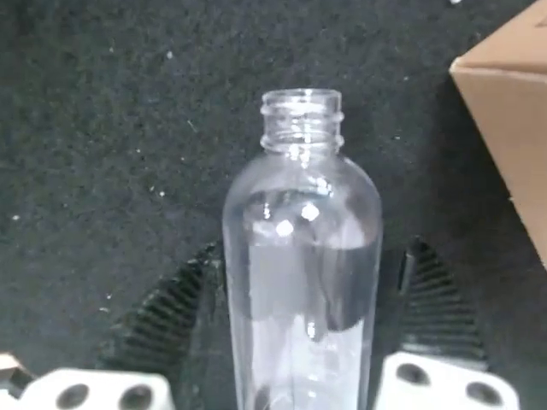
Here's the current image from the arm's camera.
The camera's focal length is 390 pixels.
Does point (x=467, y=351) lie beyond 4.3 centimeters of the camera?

Yes.

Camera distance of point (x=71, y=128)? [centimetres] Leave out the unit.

10.6

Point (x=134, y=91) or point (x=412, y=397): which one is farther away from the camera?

point (x=134, y=91)

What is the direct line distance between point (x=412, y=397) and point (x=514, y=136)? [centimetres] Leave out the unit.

6.4

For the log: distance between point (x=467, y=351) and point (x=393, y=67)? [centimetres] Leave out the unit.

7.2

